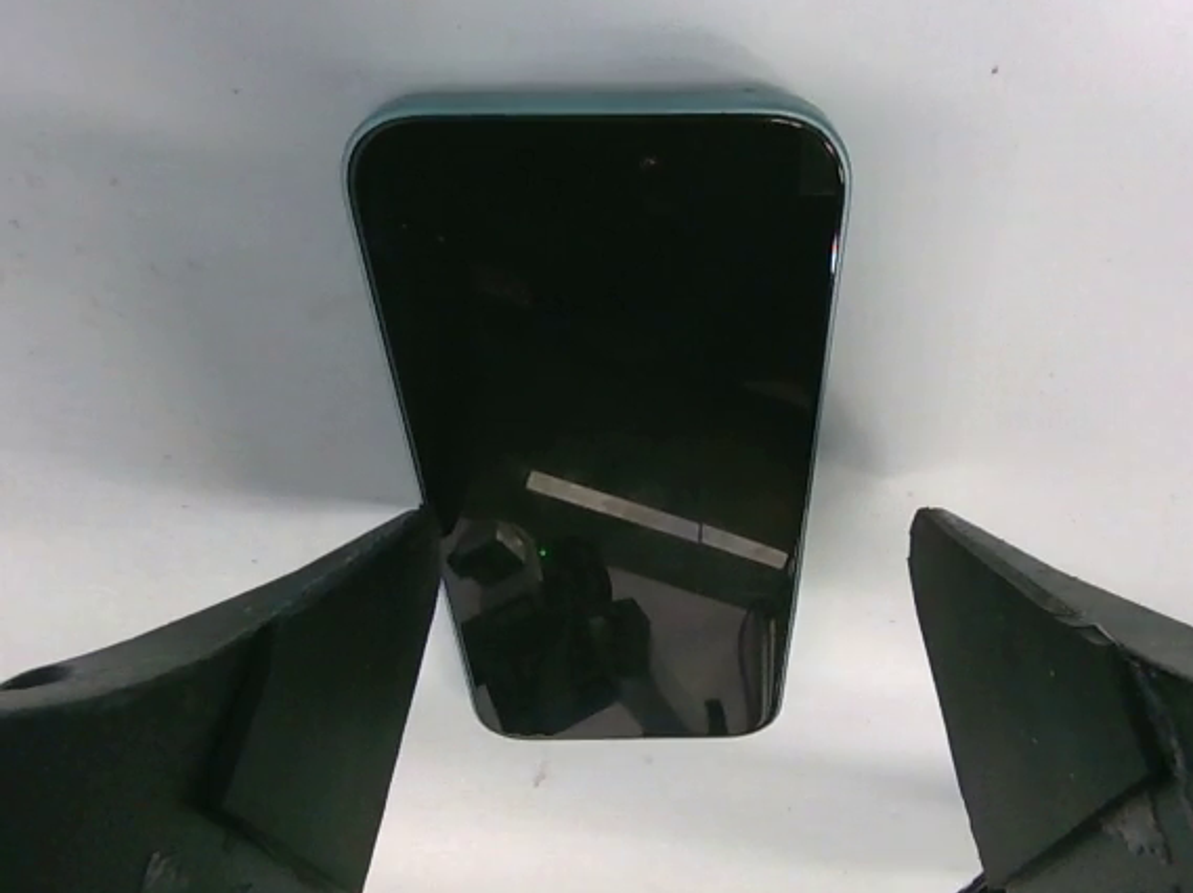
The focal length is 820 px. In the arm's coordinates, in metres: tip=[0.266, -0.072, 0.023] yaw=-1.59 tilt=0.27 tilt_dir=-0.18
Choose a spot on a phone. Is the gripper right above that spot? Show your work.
Phone: pixel (602, 273)
Spot straight below the gripper: (672, 512)
Offset right in the picture ≈ -0.010 m
Offset up in the picture ≈ 0.050 m
Picture right, in the arm's axes = (cos(yaw), sin(yaw)) = (cos(-1.59), sin(-1.59)) = (-0.019, -1.000)
Picture up, in the arm's axes = (-sin(yaw), cos(yaw)) = (1.000, -0.019)
Move = offset right · picture right + offset up · picture up = -0.010 · (-0.019, -1.000) + 0.050 · (1.000, -0.019) = (0.050, 0.009) m
New position = tip + move = (0.266, -0.072) + (0.050, 0.009) = (0.316, -0.063) m
Distance to move = √(0.050² + 0.009²) = 0.051 m
Lined up (within 0.02 m)? 0.051 ≥ 0.02, so no
